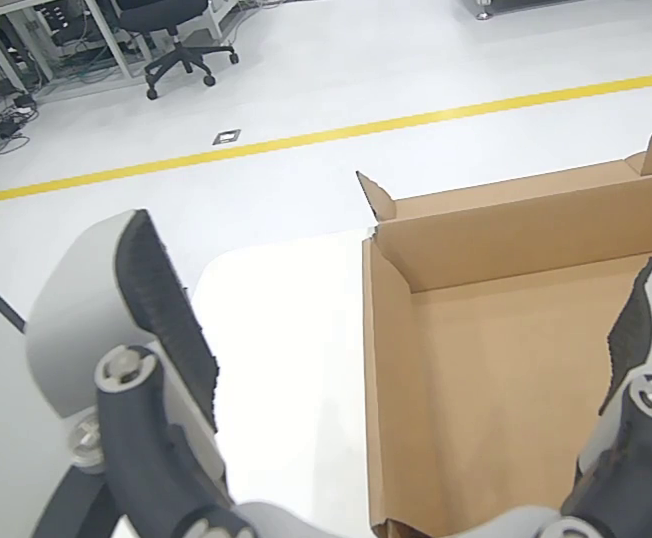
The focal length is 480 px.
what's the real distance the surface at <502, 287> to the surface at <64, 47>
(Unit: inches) around 176.2 in
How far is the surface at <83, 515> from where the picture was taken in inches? around 3.3 in
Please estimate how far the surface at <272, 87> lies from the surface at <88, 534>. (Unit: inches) around 111.3 in
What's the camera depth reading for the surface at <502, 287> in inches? around 15.2 in
